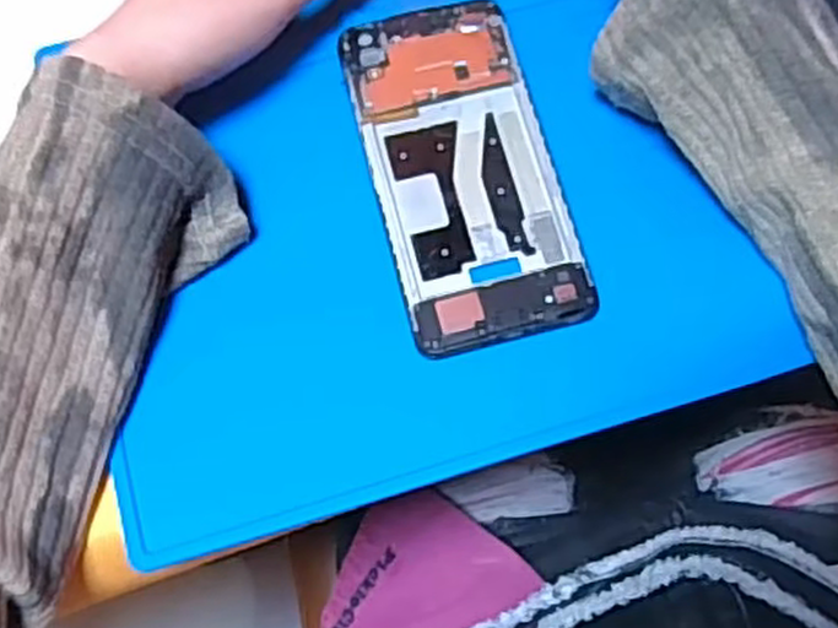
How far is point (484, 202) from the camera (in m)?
0.373
